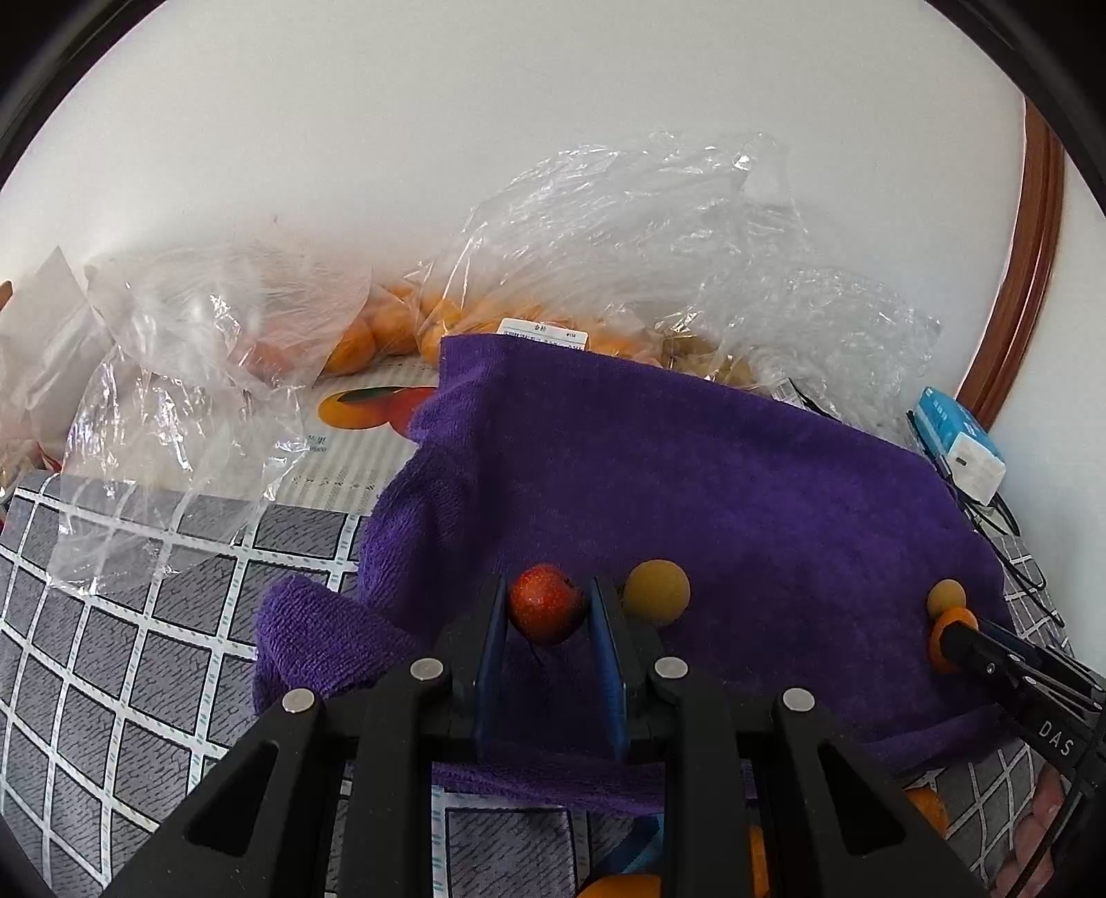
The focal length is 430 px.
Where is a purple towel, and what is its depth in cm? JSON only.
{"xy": [812, 537], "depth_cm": 19.3}
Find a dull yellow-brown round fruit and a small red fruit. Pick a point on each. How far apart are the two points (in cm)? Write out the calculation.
Dull yellow-brown round fruit: at (658, 590), depth: about 13.8 cm
Small red fruit: at (547, 606), depth: about 10.6 cm
Gap across the image: about 3.8 cm
Depth gap = 13.8 - 10.6 = 3.2 cm
Straight-line distance = sqrt(gap across the image^2 + depth gap^2) = sqrt(3.8^2 + 3.2^2) = 5.0 cm
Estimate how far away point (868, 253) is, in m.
0.29
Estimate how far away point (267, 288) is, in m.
0.19
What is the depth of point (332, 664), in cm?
8.4
